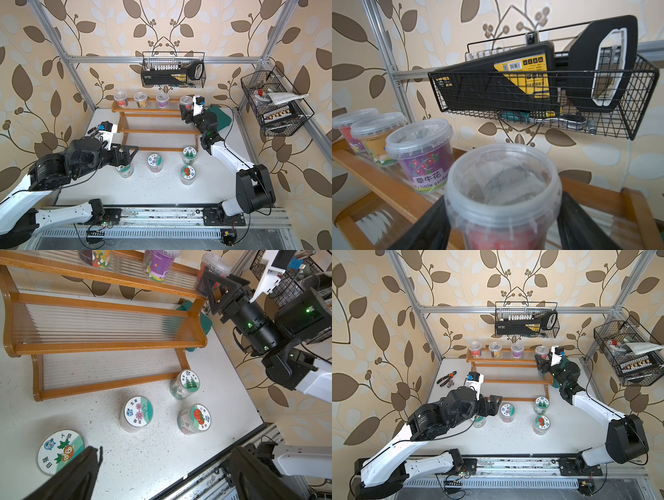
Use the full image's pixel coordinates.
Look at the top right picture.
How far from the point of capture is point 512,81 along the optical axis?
22.0 centimetres

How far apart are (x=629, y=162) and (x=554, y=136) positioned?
17.4cm

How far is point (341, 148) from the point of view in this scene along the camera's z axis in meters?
0.302

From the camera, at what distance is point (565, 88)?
0.236 metres

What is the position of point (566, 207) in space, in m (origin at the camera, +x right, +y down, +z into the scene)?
(0.039, 0.044, 0.079)

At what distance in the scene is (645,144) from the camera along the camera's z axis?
0.964 ft

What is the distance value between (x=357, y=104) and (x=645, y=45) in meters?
0.896

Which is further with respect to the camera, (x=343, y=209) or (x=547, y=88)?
(x=343, y=209)

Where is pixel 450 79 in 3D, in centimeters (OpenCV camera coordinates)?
(-9.5, -8.4, 28.1)

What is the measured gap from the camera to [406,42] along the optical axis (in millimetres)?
569

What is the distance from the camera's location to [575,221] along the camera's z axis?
7.0 cm

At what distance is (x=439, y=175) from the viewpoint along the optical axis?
165 mm

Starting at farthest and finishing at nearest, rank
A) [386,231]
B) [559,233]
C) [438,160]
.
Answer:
[386,231] > [438,160] > [559,233]

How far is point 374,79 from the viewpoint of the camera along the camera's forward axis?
0.614 metres

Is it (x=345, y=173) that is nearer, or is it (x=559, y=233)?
(x=559, y=233)

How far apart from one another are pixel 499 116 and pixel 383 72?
667 mm

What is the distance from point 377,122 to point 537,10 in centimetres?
38.4
